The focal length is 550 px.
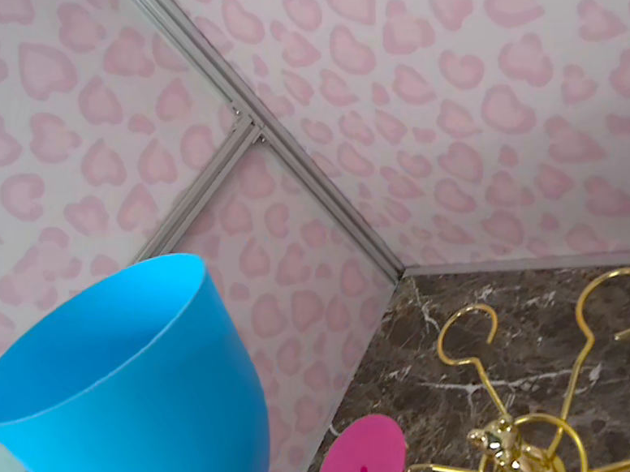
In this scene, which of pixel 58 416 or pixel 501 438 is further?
pixel 501 438

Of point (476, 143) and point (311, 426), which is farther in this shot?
point (311, 426)

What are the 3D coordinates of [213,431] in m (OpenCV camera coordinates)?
(-0.033, 0.061, 0.183)

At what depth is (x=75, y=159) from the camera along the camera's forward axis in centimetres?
79.7

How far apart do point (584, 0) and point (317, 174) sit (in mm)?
547

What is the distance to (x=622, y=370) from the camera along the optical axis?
0.606m

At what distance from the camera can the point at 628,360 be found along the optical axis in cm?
60.8

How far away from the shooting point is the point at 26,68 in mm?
774

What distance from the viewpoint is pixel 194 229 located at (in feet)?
2.908

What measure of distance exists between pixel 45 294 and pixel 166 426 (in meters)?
0.666

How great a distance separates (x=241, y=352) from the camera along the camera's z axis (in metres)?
0.200

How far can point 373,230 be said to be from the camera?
104.6 cm

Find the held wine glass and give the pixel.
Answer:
(137,413)

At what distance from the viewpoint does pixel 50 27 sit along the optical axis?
79.6 centimetres

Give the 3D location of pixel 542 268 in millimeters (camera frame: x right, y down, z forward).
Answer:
(350, 48, 802)

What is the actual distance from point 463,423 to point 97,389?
0.649 m

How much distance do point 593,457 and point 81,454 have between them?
0.573 metres

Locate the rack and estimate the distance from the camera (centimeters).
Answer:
(524, 471), 28.6 centimeters

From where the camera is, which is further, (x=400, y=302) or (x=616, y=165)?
(x=400, y=302)
